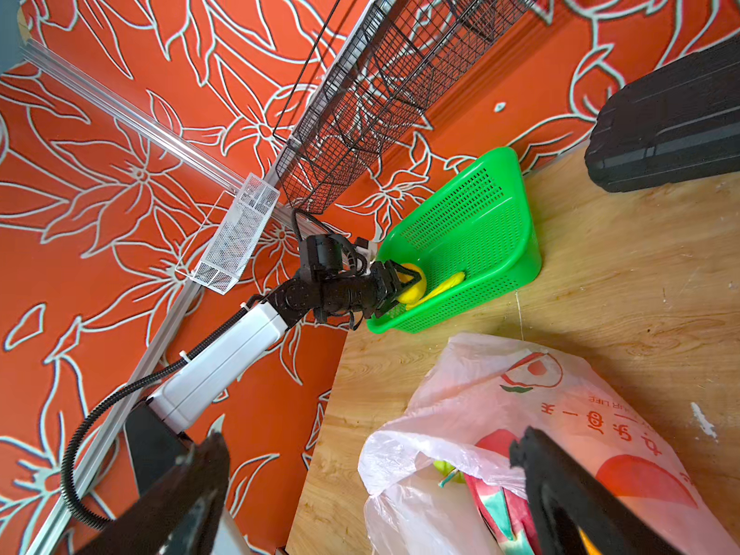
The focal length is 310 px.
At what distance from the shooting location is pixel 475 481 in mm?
332

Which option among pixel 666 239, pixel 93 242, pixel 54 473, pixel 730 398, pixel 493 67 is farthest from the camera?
pixel 93 242

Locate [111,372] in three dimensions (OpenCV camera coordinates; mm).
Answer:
(-524, 180, 648)

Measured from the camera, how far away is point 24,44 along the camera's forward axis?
0.69 metres

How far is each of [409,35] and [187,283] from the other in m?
0.68

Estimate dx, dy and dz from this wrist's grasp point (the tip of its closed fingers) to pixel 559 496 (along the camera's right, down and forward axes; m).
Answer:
(0.046, 0.003, -0.019)

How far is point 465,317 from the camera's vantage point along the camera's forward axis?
56.9 cm

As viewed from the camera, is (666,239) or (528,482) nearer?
(528,482)

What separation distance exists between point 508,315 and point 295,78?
1.851 ft

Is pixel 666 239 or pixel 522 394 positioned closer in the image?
pixel 522 394

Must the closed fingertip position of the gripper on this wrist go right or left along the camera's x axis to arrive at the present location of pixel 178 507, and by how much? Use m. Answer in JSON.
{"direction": "left", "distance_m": 0.044}

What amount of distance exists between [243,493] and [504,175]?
2.770 feet

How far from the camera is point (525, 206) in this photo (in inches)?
16.98

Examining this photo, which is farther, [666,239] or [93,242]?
[93,242]

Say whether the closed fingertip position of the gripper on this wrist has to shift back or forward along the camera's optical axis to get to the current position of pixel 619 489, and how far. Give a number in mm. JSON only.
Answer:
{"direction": "forward", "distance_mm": 130}

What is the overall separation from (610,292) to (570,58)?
0.34 m

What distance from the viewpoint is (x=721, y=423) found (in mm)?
266

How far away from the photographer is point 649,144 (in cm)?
35.5

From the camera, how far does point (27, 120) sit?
0.67 meters

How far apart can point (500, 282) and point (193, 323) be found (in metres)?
0.69

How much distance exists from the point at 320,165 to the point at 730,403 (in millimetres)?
745

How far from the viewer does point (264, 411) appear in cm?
79.2

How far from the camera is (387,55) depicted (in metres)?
0.52

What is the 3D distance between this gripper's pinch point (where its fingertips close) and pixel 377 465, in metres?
0.31

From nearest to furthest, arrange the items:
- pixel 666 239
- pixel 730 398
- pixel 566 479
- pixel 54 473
pixel 566 479 → pixel 730 398 → pixel 666 239 → pixel 54 473

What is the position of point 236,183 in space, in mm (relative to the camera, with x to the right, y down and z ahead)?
(-377, -250, 880)

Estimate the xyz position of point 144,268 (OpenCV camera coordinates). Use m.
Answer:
(-0.519, -0.020, 0.727)
